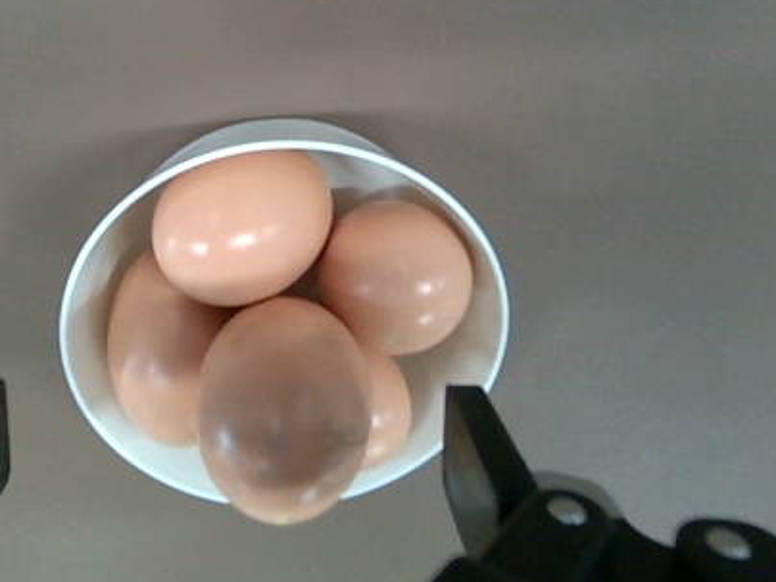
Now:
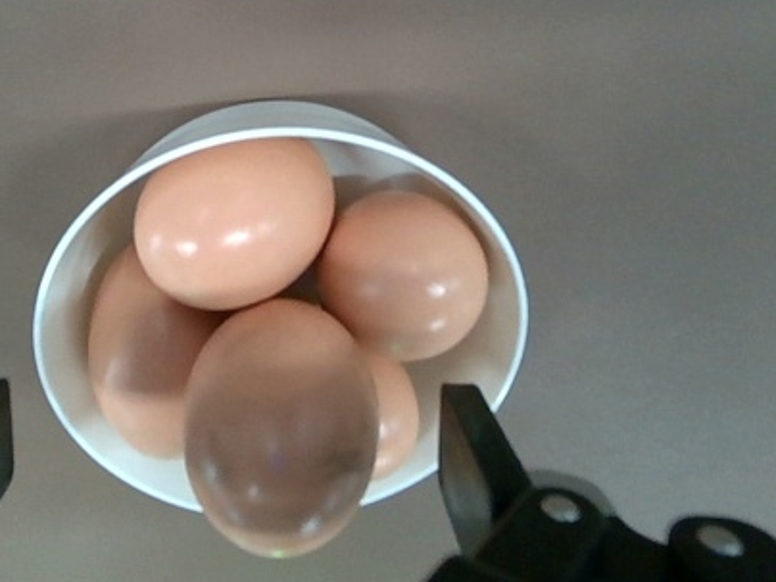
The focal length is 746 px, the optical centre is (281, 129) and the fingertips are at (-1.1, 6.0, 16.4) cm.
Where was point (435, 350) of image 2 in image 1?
[423, 345]
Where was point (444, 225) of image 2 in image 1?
[433, 231]
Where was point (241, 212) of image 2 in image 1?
[248, 217]
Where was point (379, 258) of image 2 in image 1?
[372, 260]
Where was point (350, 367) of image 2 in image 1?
[346, 358]
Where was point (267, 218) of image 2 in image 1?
[272, 222]
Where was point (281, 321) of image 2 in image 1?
[284, 316]
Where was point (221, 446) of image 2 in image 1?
[230, 426]
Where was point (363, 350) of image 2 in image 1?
[358, 343]
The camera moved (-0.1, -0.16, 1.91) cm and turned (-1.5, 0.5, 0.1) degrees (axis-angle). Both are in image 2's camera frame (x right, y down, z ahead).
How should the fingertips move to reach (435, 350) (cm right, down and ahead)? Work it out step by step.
Same point in image 1: (423, 345)
Lens distortion: small
Without the rotation = (423, 345) rotated by (1.5, -0.5, -0.1) degrees = (416, 323)
Disparity in y = 323 - 350 = -27 px
Pixels from centre = 323 - 129 = 194 px
Depth = (focal length * move down - pixels from centre * move ahead) / disparity = (746 * (-0.16) - 194 * 1.91) / (-27) = (-119.36 - 370.54) / (-27) = -489.9 / (-27) = 18.1 cm
Right of the camera = (x - centre x) * depth / focal length = (435 - 281) * 18.1 / 746 = 3.7 cm
Down from the camera = (y - centre y) * depth / focal length = (350 - 129) * 18.1 / 746 = 5.4 cm
From the fingertips = (right, down, depth) - fingertips = (3.7, 5.4, 18.1) - (-1.1, 6.0, 16.4) = (4.8, -0.6, 1.7) cm
Between the fingers? no
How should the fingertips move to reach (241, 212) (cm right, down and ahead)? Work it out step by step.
Same point in image 1: (248, 217)
Lens distortion: small
Without the rotation = (248, 217) rotated by (1.5, -0.5, -0.1) degrees = (242, 197)
Disparity in y = 197 - 212 = -15 px
Pixels from centre = 197 - 129 = 68 px
Depth = (focal length * move down - pixels from centre * move ahead) / disparity = (746 * (-0.16) - 68 * 1.91) / (-15) = (-119.36 - 129.88) / (-15) = -249.24 / (-15) = 16.6 cm
Right of the camera = (x - centre x) * depth / focal length = (241 - 281) * 16.6 / 746 = -0.9 cm
Down from the camera = (y - centre y) * depth / focal length = (212 - 129) * 16.6 / 746 = 1.8 cm
From the fingertips = (right, down, depth) - fingertips = (-0.9, 1.8, 16.6) - (-1.1, 6.0, 16.4) = (0.2, -4.2, 0.2) cm
Between the fingers? no
